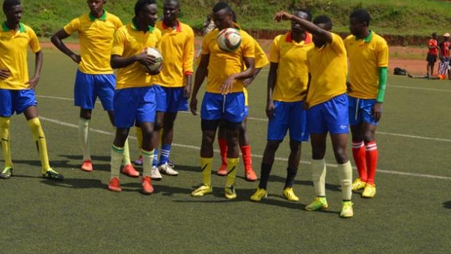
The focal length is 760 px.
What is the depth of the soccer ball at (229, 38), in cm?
829.7
